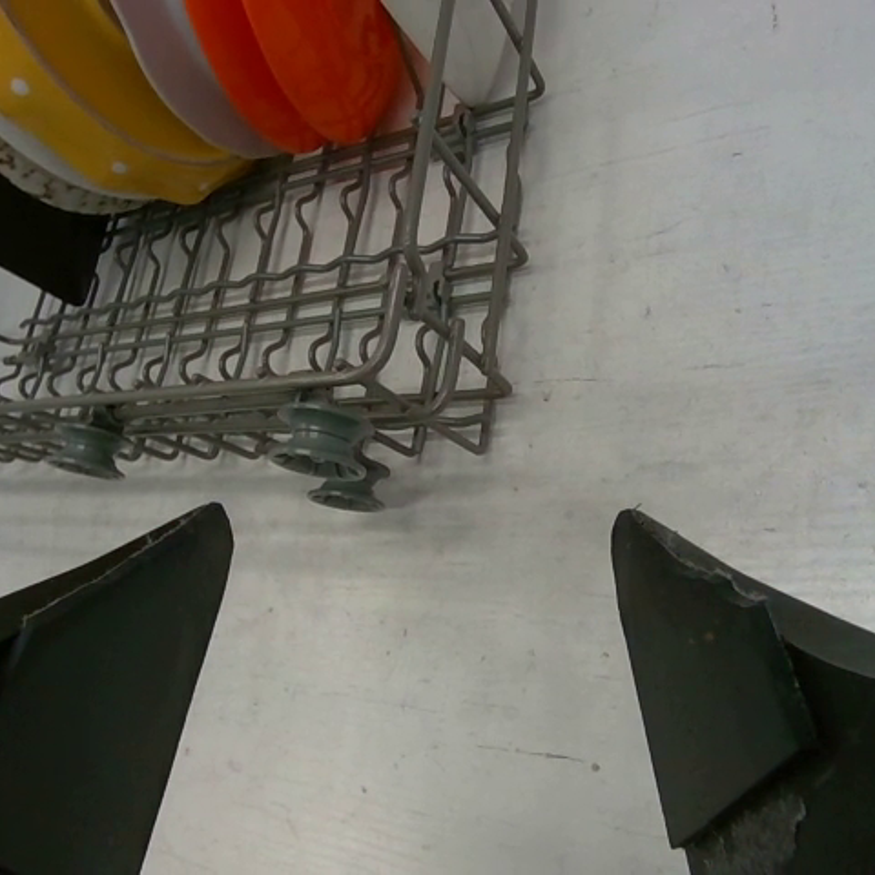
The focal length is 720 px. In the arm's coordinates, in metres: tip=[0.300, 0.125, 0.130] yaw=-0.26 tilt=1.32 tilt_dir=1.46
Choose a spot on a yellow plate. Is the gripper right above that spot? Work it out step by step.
Yellow plate: pixel (17, 86)
Going straight down, the gripper lands at: (600, 611)
Offset right in the image: about -0.181 m
Offset up in the image: about 0.200 m
Image right, in the arm's axes = (cos(yaw), sin(yaw)) = (cos(-0.26), sin(-0.26)) = (0.966, -0.257)
Image up, in the arm's axes = (-sin(yaw), cos(yaw)) = (0.257, 0.966)
Move = offset right * image right + offset up * image up = -0.181 * (0.966, -0.257) + 0.200 * (0.257, 0.966) = (-0.123, 0.240) m
Target = tip + move = (0.300, 0.125) + (-0.123, 0.240) = (0.177, 0.365) m
Length of the move = sqrt((-0.123)^2 + 0.240^2) = 0.270 m
Lined up (within 0.02 m)? 0.270 >= 0.02, so no
